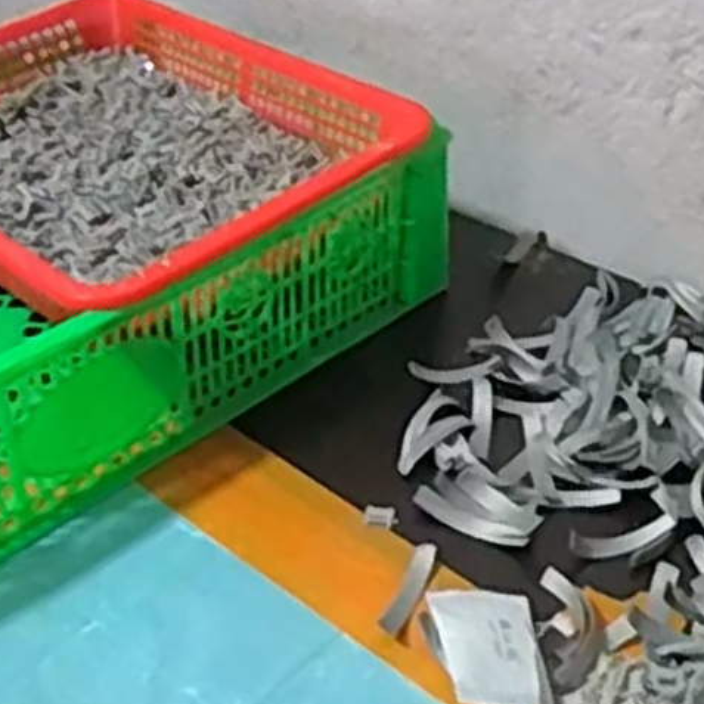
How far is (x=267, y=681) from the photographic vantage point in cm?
46.1

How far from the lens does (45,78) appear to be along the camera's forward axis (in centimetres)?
74.0

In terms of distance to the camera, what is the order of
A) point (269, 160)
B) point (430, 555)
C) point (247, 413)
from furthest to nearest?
point (269, 160) > point (247, 413) > point (430, 555)

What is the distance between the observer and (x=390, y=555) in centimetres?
51.0

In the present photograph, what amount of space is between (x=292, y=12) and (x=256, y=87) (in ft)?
0.40

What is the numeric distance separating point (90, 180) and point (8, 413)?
0.22m

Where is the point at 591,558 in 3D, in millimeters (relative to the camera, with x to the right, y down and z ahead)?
(104, 89, 508)

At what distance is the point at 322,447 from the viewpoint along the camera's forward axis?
560mm

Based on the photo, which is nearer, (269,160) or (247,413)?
(247,413)

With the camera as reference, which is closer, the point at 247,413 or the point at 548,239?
the point at 247,413

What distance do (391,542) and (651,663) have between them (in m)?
0.12

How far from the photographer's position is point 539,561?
19.84 inches

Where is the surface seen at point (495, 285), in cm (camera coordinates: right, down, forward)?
(8.5, -4.0, 69.4)

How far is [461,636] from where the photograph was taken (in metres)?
0.45

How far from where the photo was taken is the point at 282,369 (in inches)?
24.33

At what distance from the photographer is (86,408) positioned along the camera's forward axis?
0.52m

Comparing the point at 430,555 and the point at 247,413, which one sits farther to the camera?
the point at 247,413

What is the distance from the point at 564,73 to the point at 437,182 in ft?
0.33

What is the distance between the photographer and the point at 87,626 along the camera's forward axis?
479mm

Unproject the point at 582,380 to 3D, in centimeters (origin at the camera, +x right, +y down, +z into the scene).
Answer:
(11.5, 1.4, 58.7)

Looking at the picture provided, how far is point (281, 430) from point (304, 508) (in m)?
0.06

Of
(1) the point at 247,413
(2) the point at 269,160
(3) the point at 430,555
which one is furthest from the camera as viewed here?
(2) the point at 269,160

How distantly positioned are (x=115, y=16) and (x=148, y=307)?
1.062 feet
